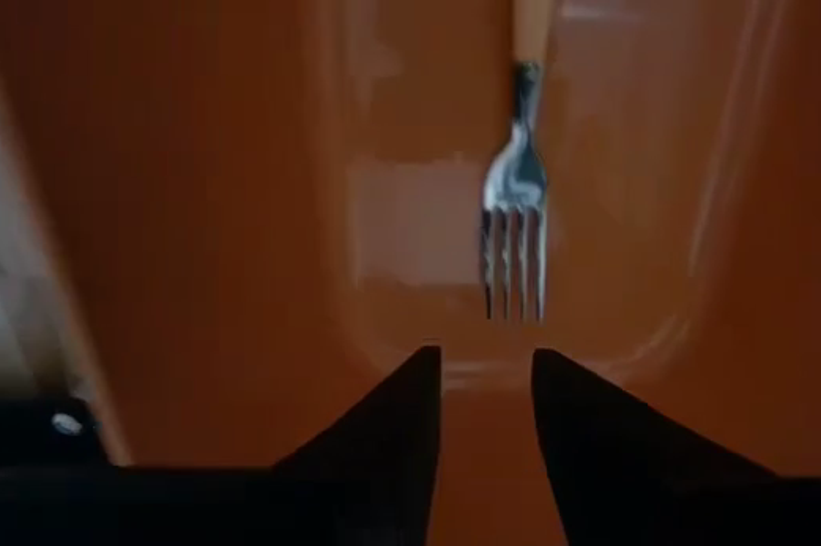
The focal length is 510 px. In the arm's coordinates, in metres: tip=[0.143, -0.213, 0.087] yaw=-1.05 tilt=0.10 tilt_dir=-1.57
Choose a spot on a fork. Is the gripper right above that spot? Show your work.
Fork: pixel (514, 202)
Where the gripper would land: (453, 238)
Gap right in the image ≈ 0.023 m
Gap up in the image ≈ 0.014 m
Image right, in the arm's axes = (cos(yaw), sin(yaw)) = (cos(-1.05), sin(-1.05)) = (0.498, -0.867)
Image up, in the arm's axes = (-sin(yaw), cos(yaw)) = (0.867, 0.498)
Move = gap right * image right + gap up * image up = 0.023 * (0.498, -0.867) + 0.014 * (0.867, 0.498) = (0.024, -0.013) m
New position = tip + move = (0.143, -0.213) + (0.024, -0.013) = (0.167, -0.226) m
Length of the move = sqrt(0.024^2 + (-0.013)^2) = 0.027 m
Lined up (within 0.02 m)? 0.027 >= 0.02, so no
